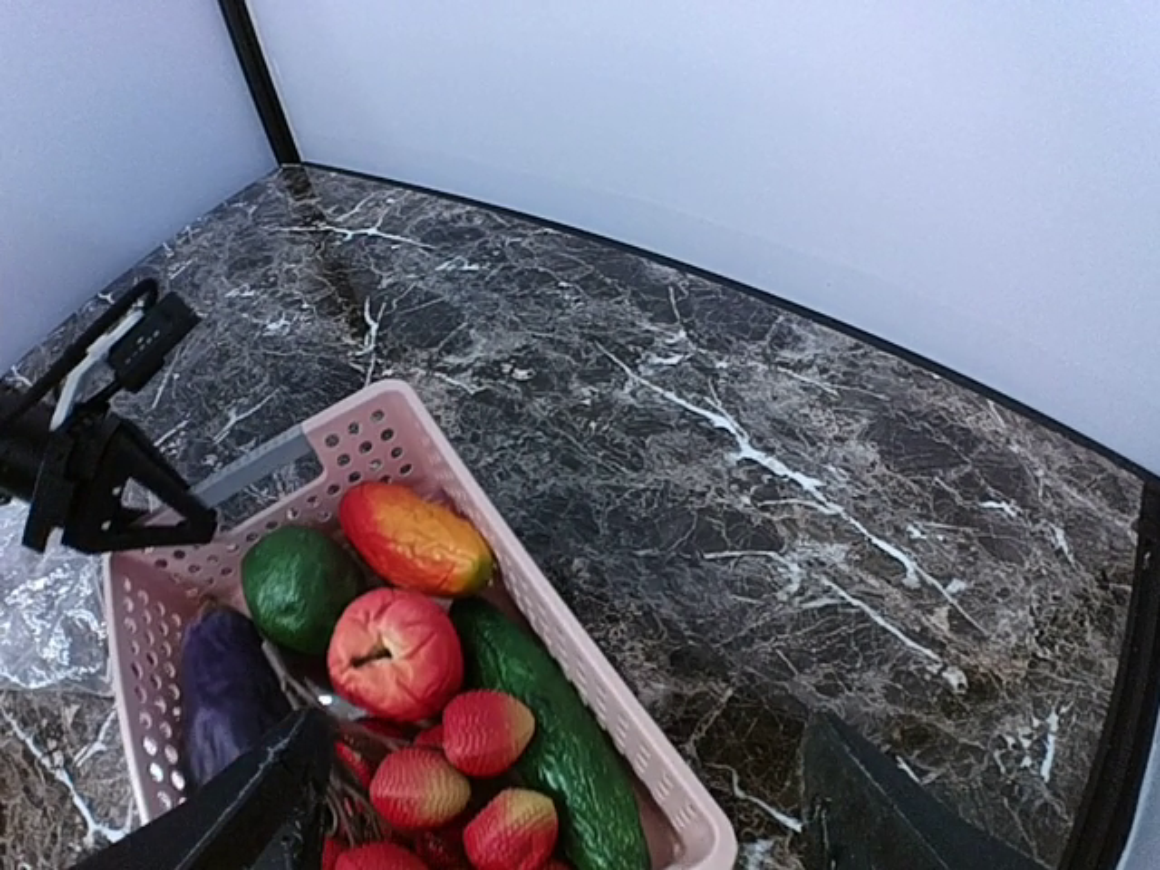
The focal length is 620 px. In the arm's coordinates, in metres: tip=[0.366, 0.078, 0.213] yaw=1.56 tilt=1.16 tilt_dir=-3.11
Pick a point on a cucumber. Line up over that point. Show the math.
Cucumber: pixel (570, 762)
Where the gripper would land: (607, 828)
Gap right in the picture ≈ -0.015 m
Gap up in the picture ≈ 0.029 m
Picture right, in the arm's axes = (cos(yaw), sin(yaw)) = (cos(1.56), sin(1.56)) = (0.011, 1.000)
Picture up, in the arm's axes = (-sin(yaw), cos(yaw)) = (-1.000, 0.011)
Move = gap right × picture right + gap up × picture up = -0.015 × (0.011, 1.000) + 0.029 × (-1.000, 0.011) = (-0.029, -0.015) m
New position = tip + move = (0.366, 0.078) + (-0.029, -0.015) = (0.337, 0.063) m
Distance to move = √((-0.029)² + (-0.015)²) = 0.033 m
Lined up already (within 0.02 m)? 0.033 ≥ 0.02, so no
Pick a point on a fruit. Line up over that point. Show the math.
Fruit: pixel (412, 542)
Where the gripper would land: (607, 828)
Gap right in the picture ≈ -0.091 m
Gap up in the picture ≈ 0.133 m
Picture right, in the arm's axes = (cos(yaw), sin(yaw)) = (cos(1.56), sin(1.56)) = (0.011, 1.000)
Picture up, in the arm's axes = (-sin(yaw), cos(yaw)) = (-1.000, 0.011)
Move = gap right × picture right + gap up × picture up = -0.091 × (0.011, 1.000) + 0.133 × (-1.000, 0.011) = (-0.134, -0.090) m
New position = tip + move = (0.366, 0.078) + (-0.134, -0.090) = (0.232, -0.012) m
Distance to move = √((-0.134)² + (-0.090)²) = 0.161 m
Lined up already (within 0.02 m)? 0.161 ≥ 0.02, so no
